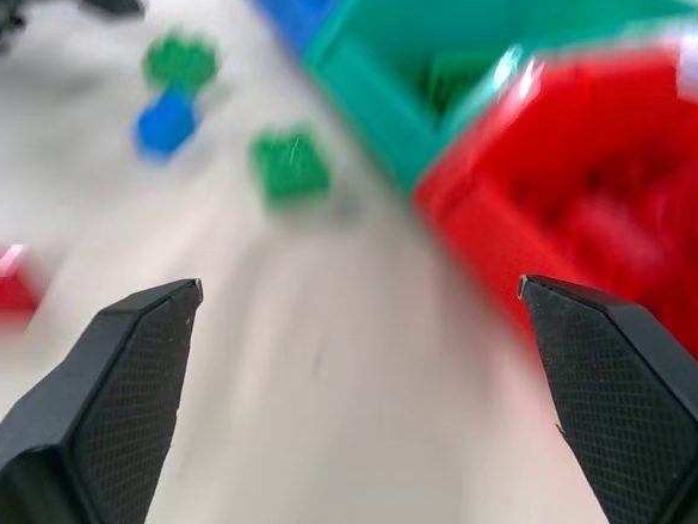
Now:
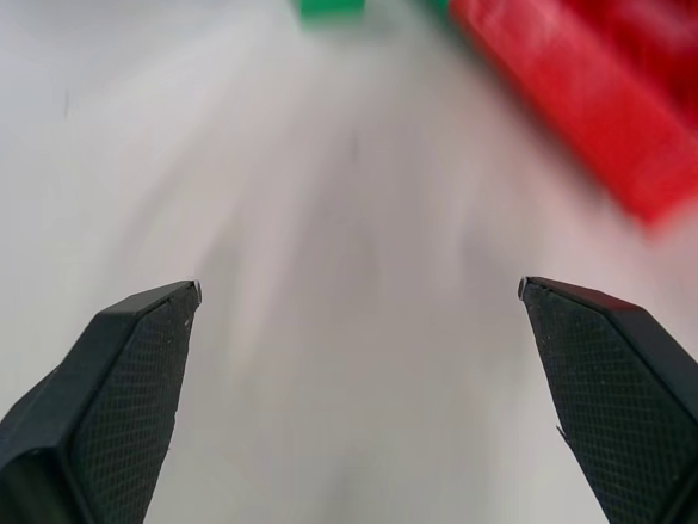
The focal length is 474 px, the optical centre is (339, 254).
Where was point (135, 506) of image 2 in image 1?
on the gripper
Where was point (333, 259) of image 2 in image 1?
[286, 499]
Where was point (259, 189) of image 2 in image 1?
[209, 406]
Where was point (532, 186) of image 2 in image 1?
[506, 395]
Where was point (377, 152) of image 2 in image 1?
[340, 356]
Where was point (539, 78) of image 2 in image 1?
[505, 280]
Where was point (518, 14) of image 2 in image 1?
[480, 215]
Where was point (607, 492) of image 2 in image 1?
on the gripper
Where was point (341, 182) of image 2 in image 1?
[300, 395]
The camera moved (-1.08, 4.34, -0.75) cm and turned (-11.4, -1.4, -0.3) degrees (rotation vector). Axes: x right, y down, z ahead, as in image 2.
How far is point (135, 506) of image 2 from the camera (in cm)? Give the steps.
Same point in image 1: it moves with the camera, so can't triangulate
Depth ≈ 6.9 cm
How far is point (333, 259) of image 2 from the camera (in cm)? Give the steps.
Same point in image 1: (286, 499)
Lens distortion: small
Corrected for the turn = (286, 499) rotated by (11.4, 1.4, 0.3) degrees = (300, 389)
Disparity in y = 389 - 259 = 130 px
Pixels from centre = 389 - 254 = 135 px
Depth = (focal length * move down - pixels from centre * move ahead) / disparity = (474 * 4.34 - 135 * (-0.75)) / 130 = (2057.16 - (-101.25)) / 130 = 2158.41 / 130 = 16.6 cm
